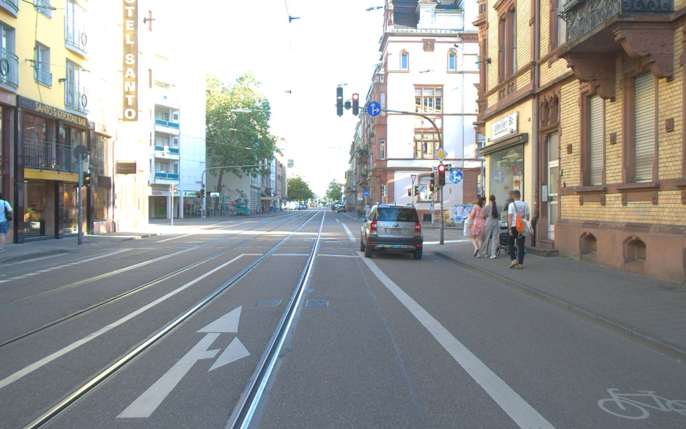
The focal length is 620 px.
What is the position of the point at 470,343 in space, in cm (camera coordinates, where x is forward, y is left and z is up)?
(690, -143, -138)

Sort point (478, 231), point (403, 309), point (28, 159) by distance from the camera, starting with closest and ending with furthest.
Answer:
point (403, 309) < point (478, 231) < point (28, 159)

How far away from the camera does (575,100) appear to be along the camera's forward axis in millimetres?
15729

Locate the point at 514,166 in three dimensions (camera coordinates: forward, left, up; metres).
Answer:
(23.27, -6.49, 1.74)

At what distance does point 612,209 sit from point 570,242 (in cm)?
187

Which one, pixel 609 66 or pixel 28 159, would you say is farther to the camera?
pixel 28 159

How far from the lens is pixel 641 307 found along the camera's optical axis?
8.96m

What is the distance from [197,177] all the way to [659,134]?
69.6 m

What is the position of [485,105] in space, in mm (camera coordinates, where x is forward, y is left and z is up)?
(24014, -5581, 4067)

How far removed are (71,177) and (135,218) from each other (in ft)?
37.3

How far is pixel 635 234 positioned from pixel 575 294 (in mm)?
2726

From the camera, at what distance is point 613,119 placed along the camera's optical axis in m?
13.6

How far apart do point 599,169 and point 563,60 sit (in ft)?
9.06

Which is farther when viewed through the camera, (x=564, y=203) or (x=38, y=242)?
(x=38, y=242)

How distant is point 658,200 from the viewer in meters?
11.7

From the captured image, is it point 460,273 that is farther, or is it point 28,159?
point 28,159

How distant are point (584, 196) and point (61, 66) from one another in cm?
2242

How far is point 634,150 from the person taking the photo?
1303 centimetres

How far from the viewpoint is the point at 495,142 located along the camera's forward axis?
73.0ft

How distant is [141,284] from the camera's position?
11274 mm

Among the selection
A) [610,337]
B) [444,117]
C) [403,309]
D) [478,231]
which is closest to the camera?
[610,337]

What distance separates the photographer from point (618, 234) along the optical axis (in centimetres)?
1317

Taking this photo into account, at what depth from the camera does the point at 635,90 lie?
42.6ft
